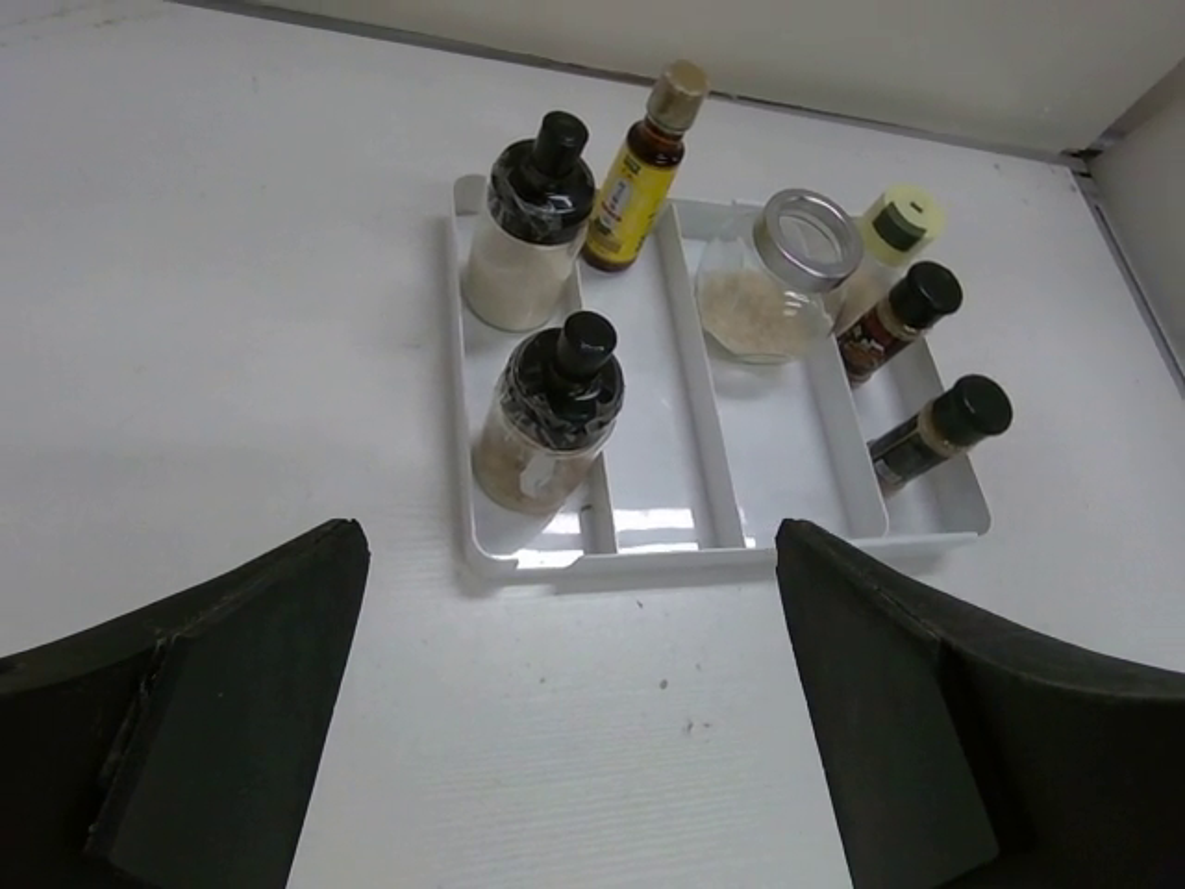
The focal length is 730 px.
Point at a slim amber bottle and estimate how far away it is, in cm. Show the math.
Position in the image: (648, 162)
Edge pixels: (619, 154), (673, 178)
Apparent size = sqrt((673 - 619)**2 + (178 - 154)**2) = 59 px
True size ~ 3.6 cm
Depth = focal length * true size / apparent size = 730 * 3.6 / 59 = 44.5 cm
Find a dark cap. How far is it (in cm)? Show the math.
Position in the image: (972, 412)
Edge pixels: (938, 427), (1004, 394)
Apparent size = sqrt((1004 - 938)**2 + (427 - 394)**2) = 74 px
True size ~ 4.4 cm
Depth = focal length * true size / apparent size = 730 * 4.4 / 74 = 43.4 cm
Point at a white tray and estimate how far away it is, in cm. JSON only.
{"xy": [726, 449], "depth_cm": 45.2}
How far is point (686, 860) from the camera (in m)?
0.377
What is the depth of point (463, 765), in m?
0.364
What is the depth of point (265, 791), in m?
0.103
